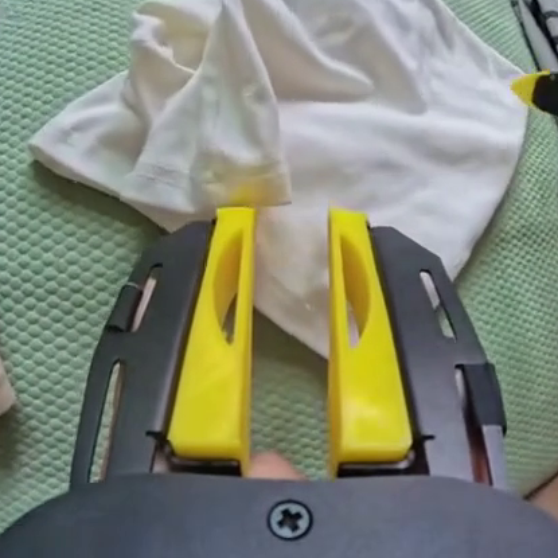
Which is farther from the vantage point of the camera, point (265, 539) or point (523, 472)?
point (523, 472)

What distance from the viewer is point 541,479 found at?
0.30 metres

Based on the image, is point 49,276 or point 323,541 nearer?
point 323,541

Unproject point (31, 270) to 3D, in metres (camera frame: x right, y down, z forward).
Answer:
(-0.157, -0.002, 0.211)

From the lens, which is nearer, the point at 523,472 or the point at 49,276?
the point at 49,276

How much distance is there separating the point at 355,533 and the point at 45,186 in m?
0.25

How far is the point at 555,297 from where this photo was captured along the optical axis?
0.31 metres

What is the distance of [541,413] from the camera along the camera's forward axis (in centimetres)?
29.4

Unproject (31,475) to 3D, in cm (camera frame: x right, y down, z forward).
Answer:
(-16.7, 13.7, 20.8)

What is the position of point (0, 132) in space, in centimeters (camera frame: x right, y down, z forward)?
(-19.9, -9.7, 21.2)

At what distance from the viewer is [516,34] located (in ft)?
1.21

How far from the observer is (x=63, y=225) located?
218 millimetres

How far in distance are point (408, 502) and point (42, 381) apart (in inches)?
9.24

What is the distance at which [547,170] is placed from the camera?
1.084 feet

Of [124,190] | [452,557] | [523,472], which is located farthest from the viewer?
[523,472]

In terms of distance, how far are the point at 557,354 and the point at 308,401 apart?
0.26m

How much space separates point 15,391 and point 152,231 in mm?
139

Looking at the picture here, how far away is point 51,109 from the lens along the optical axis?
0.731 ft

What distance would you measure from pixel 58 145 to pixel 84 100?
3.9cm

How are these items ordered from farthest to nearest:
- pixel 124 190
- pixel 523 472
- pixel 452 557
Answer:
pixel 523 472, pixel 124 190, pixel 452 557

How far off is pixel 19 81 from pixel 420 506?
32.7cm

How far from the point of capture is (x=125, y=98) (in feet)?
0.74

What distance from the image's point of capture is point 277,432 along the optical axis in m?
0.24
